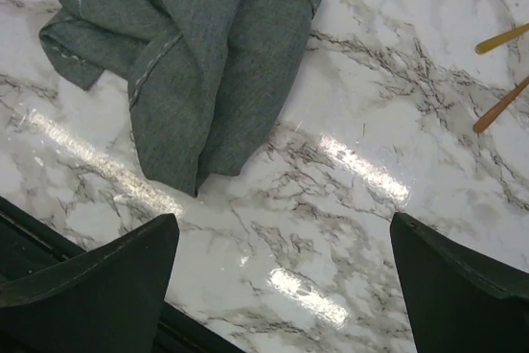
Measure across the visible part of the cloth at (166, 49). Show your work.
Actual size ≈ 24.1 cm
Endpoints: (56, 14), (289, 90)
Apparent size = √((289 − 56)² + (90 − 14)²) = 245 px
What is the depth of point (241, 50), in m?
0.342
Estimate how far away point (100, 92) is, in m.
0.374
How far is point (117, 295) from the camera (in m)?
0.100
